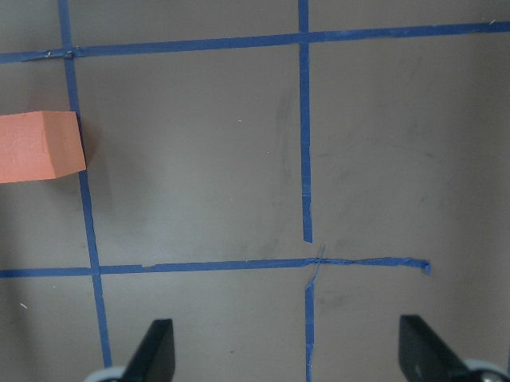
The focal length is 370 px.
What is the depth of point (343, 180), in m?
0.40
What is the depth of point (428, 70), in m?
0.37
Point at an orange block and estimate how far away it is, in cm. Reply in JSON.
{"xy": [40, 141], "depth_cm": 34.0}
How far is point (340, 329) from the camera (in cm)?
43.3
